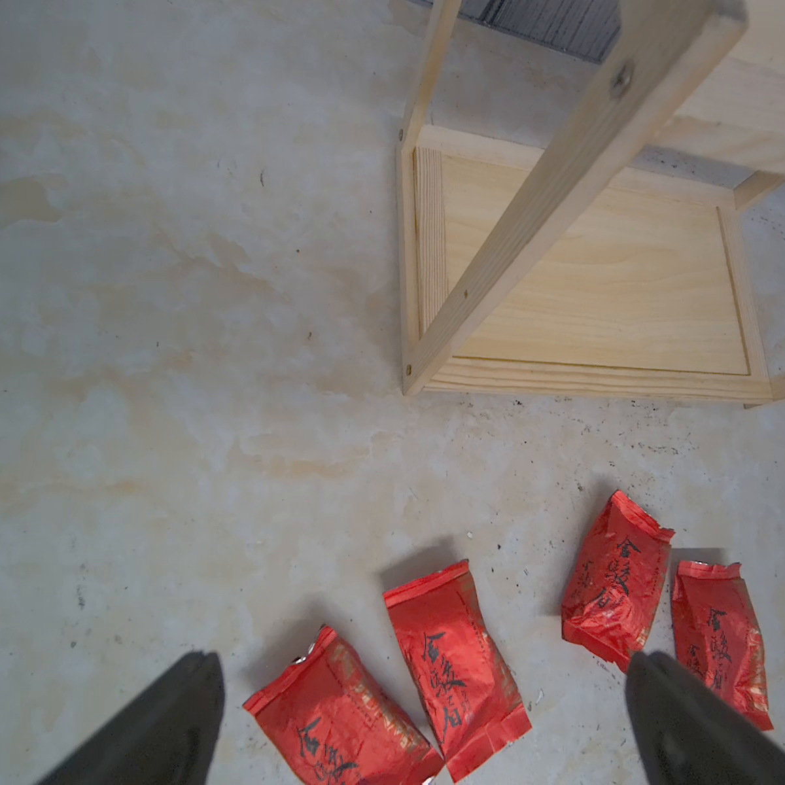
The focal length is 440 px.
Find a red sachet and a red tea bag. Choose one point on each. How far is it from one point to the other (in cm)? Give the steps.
Red sachet: pixel (473, 704), depth ≈ 24.5 cm
Red tea bag: pixel (613, 593), depth ≈ 27.1 cm
Gap in the image plane ≈ 10.2 cm
Depth gap = 27.1 - 24.5 = 2.6 cm
Total distance = √(gap in the image plane² + depth gap²) = √(10.2² + 2.6²) = 10.5 cm
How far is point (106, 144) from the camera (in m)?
0.270
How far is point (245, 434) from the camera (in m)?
0.258
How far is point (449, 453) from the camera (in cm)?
29.1
